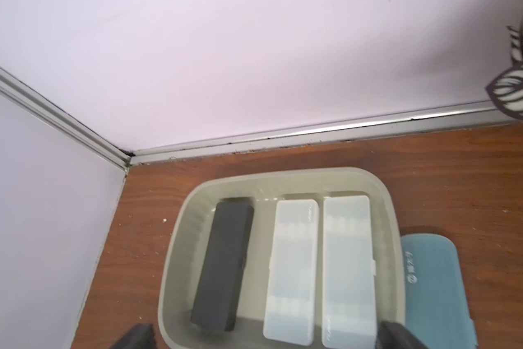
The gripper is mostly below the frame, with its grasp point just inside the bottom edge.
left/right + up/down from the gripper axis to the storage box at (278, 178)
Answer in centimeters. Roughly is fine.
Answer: You'd move 4 centimeters to the right and 11 centimeters down.
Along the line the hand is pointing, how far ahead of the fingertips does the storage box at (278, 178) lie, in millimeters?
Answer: 339 millimeters.
